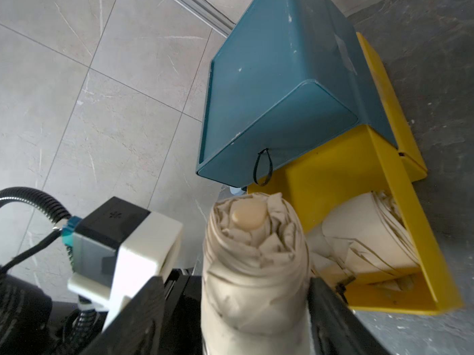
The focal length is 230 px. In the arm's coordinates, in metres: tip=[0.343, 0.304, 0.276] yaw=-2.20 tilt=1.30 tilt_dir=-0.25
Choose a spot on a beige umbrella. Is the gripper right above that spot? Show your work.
Beige umbrella: pixel (252, 270)
Where the gripper would land: (250, 288)
Offset right in the image ≈ 0.013 m
Offset up in the image ≈ 0.004 m
Image right, in the arm's axes = (cos(yaw), sin(yaw)) = (cos(-2.20), sin(-2.20)) = (-0.589, -0.808)
Image up, in the arm's axes = (-sin(yaw), cos(yaw)) = (0.808, -0.589)
Move = offset right * image right + offset up * image up = 0.013 * (-0.589, -0.808) + 0.004 * (0.808, -0.589) = (-0.004, -0.013) m
New position = tip + move = (0.343, 0.304) + (-0.004, -0.013) = (0.339, 0.291) m
Distance to move = sqrt((-0.004)^2 + (-0.013)^2) = 0.014 m
Lined up (within 0.02 m)? 0.014 < 0.02, so yes
